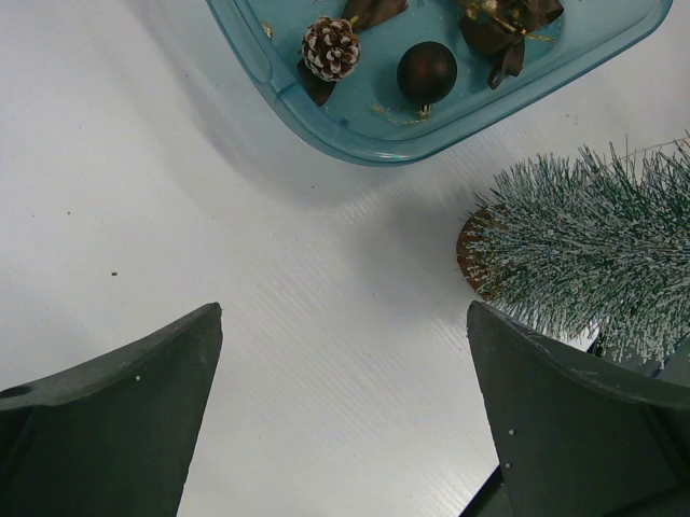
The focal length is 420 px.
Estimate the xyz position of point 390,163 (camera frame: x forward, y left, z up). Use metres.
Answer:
(0.267, -0.027, 0.063)

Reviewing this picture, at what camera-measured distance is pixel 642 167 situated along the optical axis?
432mm

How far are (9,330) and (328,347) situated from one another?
0.21 m

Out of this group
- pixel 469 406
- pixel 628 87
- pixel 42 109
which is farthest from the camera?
pixel 628 87

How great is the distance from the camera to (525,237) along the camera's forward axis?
0.28 meters

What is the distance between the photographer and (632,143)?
431 mm

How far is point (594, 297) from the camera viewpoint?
0.828ft

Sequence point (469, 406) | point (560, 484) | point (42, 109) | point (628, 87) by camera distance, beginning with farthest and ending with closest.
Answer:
1. point (628, 87)
2. point (469, 406)
3. point (42, 109)
4. point (560, 484)

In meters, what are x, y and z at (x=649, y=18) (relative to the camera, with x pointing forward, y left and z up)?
(0.334, -0.241, 0.195)

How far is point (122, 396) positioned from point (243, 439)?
249mm

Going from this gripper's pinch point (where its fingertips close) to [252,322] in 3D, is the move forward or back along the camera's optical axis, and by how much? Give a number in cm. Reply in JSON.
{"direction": "forward", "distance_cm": 16.6}

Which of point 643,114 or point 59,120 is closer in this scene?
point 59,120

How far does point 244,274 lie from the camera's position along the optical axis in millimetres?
316

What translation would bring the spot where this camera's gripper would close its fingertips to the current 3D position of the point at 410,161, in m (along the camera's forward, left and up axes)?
(0.121, -0.041, 0.083)

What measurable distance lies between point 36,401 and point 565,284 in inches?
10.85

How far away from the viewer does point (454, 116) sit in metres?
0.37

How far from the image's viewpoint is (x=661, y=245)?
0.716 feet

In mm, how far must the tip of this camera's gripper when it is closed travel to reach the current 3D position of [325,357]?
189

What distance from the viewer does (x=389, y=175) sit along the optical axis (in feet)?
1.16

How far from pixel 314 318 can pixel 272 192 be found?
0.338 feet

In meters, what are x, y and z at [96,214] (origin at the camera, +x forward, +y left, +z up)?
(0.290, 0.175, 0.033)

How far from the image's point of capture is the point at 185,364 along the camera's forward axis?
0.12 meters

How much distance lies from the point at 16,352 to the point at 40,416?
273 millimetres

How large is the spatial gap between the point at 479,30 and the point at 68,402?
1.313ft

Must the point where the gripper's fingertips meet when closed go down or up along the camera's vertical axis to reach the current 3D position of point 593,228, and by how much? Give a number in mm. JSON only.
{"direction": "up", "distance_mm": 37}

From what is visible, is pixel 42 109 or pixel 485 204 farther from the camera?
pixel 485 204

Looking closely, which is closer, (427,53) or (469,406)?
(427,53)
